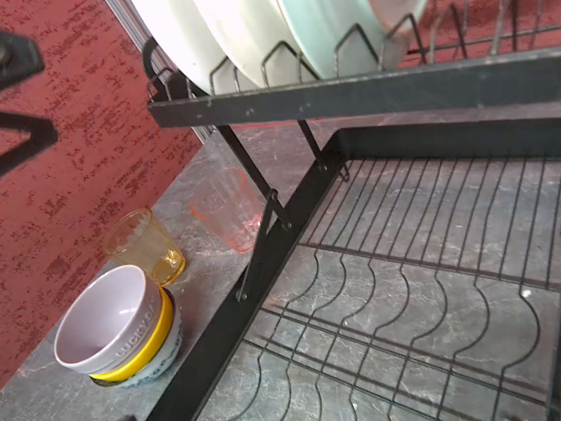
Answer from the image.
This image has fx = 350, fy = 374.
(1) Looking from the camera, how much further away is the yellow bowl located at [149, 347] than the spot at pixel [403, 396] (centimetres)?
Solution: 9.0
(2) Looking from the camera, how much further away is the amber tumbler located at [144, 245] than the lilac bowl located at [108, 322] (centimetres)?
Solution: 7.9
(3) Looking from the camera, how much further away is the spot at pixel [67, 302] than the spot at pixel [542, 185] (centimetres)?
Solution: 33.6
